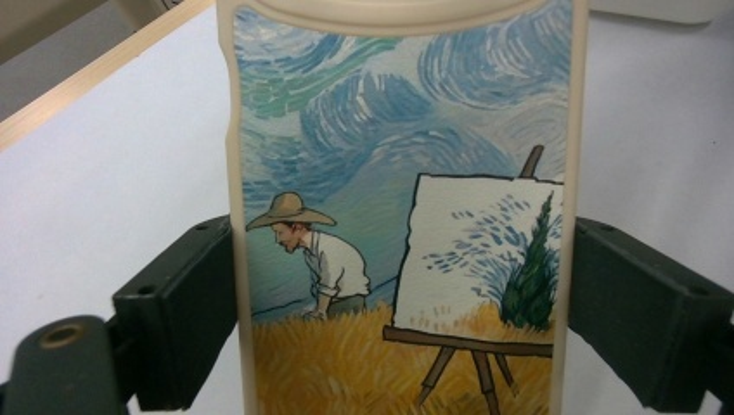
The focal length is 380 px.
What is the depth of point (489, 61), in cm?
7.1
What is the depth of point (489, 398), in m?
0.083
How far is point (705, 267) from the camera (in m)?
0.153
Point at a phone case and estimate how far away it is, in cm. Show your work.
Location: (405, 125)
Edges: (232, 207), (573, 207)
Span in pixels = 573 − 232 = 341 px
Physical span ≈ 7.0 cm
Depth = focal length × physical span / span in pixels = 380 × 7.0 / 341 = 7.8 cm
